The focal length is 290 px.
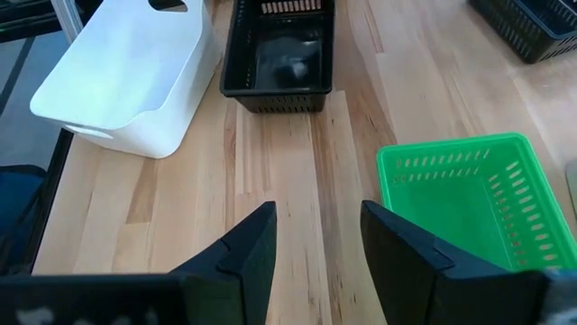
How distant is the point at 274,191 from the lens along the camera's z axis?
306 mm

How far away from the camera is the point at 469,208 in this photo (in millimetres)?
266

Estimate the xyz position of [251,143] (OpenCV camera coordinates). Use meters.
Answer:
(-0.047, -0.024, 0.336)

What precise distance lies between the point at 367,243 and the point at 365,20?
14.58 inches

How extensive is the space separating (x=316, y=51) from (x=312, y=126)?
0.113 meters

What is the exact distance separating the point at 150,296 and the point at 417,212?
10.78 inches

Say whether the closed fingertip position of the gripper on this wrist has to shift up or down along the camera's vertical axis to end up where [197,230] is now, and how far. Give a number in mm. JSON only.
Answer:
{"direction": "down", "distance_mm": 50}

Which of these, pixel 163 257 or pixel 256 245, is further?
pixel 163 257

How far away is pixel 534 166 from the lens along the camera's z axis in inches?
8.46

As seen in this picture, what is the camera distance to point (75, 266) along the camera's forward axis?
306 millimetres

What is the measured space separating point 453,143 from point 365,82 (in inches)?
5.61

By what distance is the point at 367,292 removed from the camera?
252 millimetres

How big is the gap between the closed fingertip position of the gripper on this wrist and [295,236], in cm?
18.2

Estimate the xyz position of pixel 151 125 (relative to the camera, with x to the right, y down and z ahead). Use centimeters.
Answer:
(-14.2, -3.9, 29.1)

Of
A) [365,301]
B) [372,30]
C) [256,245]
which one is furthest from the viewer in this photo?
[372,30]

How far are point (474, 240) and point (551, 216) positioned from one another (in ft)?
0.208

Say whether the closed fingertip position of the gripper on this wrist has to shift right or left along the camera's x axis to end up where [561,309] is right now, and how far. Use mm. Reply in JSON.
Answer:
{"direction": "right", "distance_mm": 23}

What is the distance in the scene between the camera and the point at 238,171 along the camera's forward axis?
32.4cm

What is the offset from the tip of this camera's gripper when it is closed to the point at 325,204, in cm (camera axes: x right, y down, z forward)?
(2.1, 2.2, 18.3)

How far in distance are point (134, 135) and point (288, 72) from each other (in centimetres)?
19.1

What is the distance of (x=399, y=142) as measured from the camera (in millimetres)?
307

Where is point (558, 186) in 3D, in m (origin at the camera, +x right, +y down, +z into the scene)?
(0.241, 0.020, 0.263)

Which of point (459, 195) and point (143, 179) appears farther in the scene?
point (143, 179)

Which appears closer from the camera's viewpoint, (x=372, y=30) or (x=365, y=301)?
(x=365, y=301)

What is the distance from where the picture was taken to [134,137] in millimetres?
294

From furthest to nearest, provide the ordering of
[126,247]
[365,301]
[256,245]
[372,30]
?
[372,30]
[126,247]
[365,301]
[256,245]

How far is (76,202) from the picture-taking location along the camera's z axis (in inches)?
13.40
